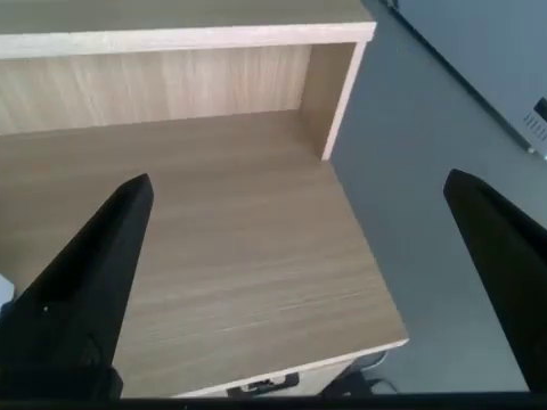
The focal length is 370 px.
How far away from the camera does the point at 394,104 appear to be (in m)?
2.092

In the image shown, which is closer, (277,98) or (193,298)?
(193,298)

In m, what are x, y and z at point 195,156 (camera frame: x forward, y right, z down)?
(0.637, -0.137, -0.085)

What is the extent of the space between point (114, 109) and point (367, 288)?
0.503 meters

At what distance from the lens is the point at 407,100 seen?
2121 millimetres

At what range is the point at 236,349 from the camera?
46.4 cm

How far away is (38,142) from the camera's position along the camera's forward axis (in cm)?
60.9

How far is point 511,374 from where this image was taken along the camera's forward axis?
1.319 metres

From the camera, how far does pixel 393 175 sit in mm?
1786

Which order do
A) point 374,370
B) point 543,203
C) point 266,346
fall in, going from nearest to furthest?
point 266,346 → point 374,370 → point 543,203

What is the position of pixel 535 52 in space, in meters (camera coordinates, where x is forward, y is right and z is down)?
(1.791, 1.280, -0.746)

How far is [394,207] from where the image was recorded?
167.7 centimetres

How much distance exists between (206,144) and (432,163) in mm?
1535

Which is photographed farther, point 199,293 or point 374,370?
point 374,370

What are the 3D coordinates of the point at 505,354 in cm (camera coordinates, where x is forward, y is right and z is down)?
(135.9, 85.8, 55.6)

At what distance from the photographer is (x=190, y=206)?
57.7cm

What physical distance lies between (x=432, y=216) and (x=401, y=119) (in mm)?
633

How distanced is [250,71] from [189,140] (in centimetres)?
16.1

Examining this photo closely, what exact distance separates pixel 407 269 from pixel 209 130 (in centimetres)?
113.8

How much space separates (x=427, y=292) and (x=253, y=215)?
114.3 centimetres

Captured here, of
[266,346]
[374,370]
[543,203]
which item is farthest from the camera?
[543,203]

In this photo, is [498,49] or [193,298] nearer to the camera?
[193,298]

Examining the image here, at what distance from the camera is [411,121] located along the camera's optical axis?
2.028 m
